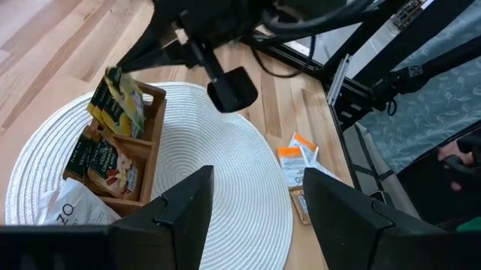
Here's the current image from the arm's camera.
the orange-and-white packet at column 293, row 160 longest visible dimension: 7.9 centimetres
